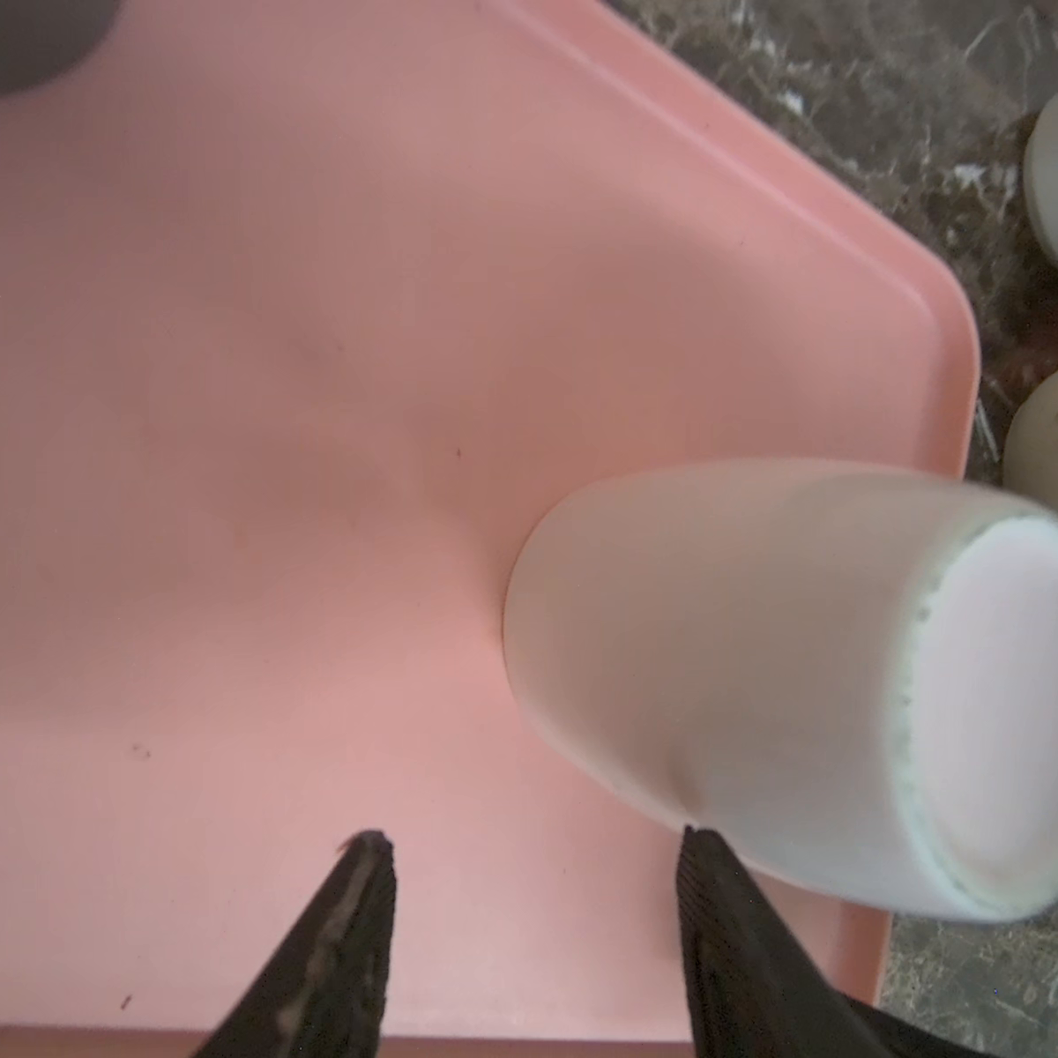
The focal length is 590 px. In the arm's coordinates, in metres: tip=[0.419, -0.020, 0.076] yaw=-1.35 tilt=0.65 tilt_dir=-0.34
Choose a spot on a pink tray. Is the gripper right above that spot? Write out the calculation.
Pink tray: pixel (176, 350)
Where the gripper would land: (439, 759)
Offset right in the image ≈ -0.061 m
Offset up in the image ≈ 0.092 m
Image right, in the arm's axes = (cos(yaw), sin(yaw)) = (cos(-1.35), sin(-1.35)) = (0.219, -0.976)
Image up, in the arm's axes = (-sin(yaw), cos(yaw)) = (0.976, 0.219)
Move = offset right × image right + offset up × image up = -0.061 × (0.219, -0.976) + 0.092 × (0.976, 0.219) = (0.076, 0.080) m
Target = tip + move = (0.419, -0.020) + (0.076, 0.080) = (0.495, 0.060) m
Length of the move = √(0.076² + 0.080²) = 0.110 m
Lined up (within 0.02 m)? 0.110 ≥ 0.02, so no
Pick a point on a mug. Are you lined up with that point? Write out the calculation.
Mug: pixel (935, 604)
Where the gripper would land: (439, 759)
Offset right in the image ≈ 0.048 m
Offset up in the image ≈ 0.039 m
Image right, in the arm's axes = (cos(yaw), sin(yaw)) = (cos(-1.35), sin(-1.35)) = (0.219, -0.976)
Image up, in the arm's axes = (-sin(yaw), cos(yaw)) = (0.976, 0.219)
Move = offset right × image right + offset up × image up = 0.048 × (0.219, -0.976) + 0.039 × (0.976, 0.219) = (0.049, -0.038) m
Target = tip + move = (0.419, -0.020) + (0.049, -0.038) = (0.468, -0.058) m
Length of the move = √(0.049² + (-0.038)²) = 0.062 m
Lined up (within 0.02 m)? 0.062 ≥ 0.02, so no
